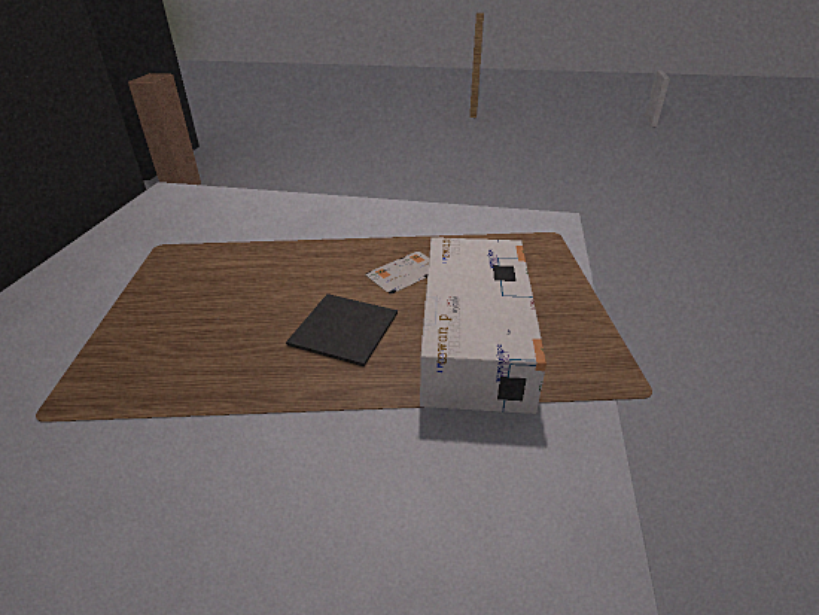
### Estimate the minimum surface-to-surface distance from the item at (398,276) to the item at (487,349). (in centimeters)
0.8

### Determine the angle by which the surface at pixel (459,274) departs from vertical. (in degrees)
90

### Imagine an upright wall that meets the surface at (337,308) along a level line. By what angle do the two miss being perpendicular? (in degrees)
0

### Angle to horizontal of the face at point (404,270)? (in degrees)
0

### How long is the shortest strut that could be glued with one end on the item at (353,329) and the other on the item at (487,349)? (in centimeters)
3.3

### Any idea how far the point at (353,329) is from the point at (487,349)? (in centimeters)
16.5

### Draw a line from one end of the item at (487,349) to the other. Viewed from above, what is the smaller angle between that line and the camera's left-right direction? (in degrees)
85

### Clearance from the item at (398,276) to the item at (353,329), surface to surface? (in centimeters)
3.0

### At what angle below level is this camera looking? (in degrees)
38

